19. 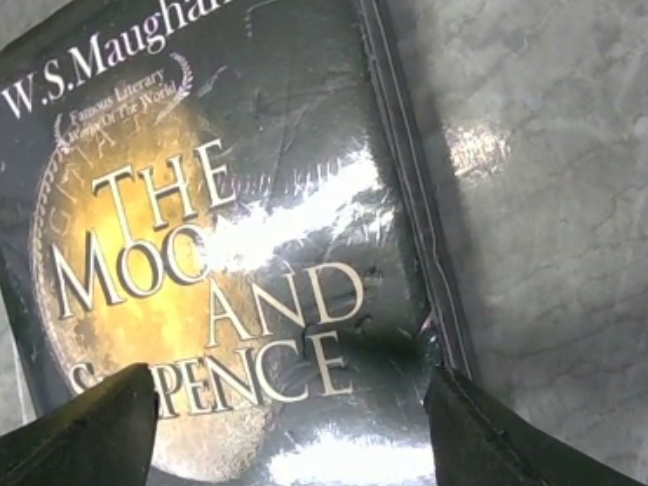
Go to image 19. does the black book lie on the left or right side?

left

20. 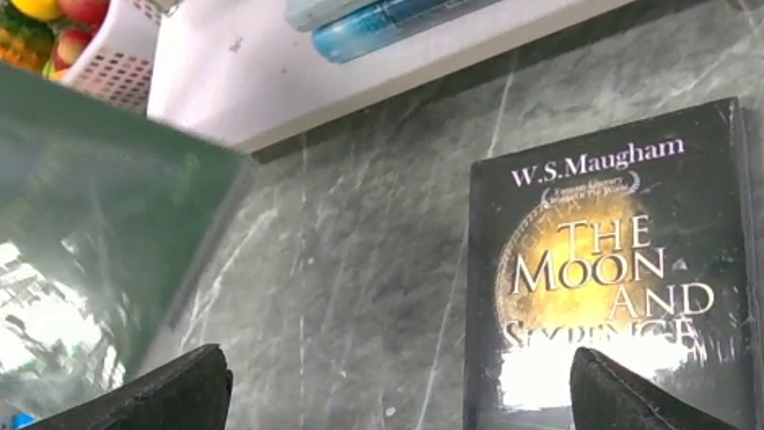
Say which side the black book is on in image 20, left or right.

right

